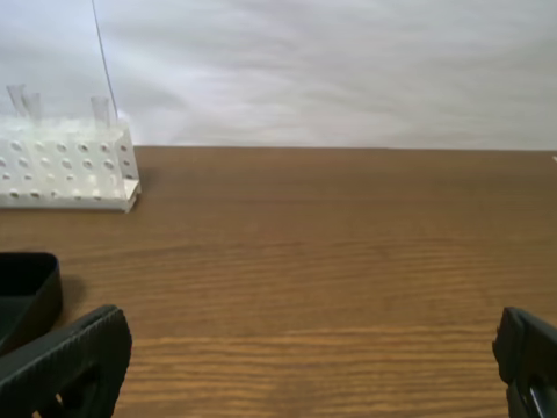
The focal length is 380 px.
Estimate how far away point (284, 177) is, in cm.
54.3
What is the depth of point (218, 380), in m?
0.27
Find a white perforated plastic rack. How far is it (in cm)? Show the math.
Pixel: (53, 163)
Edges: (40, 207), (41, 120)
Span in pixels = √((41 - 40)² + (207 - 120)²) = 87 px
True span ≈ 9.9 cm
Distance from the camera = focal length · true span / span in pixels = 380 · 9.9 / 87 = 43.2 cm
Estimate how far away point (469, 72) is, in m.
0.60
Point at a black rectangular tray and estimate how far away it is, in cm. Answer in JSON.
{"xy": [2, 297], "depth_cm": 32.4}
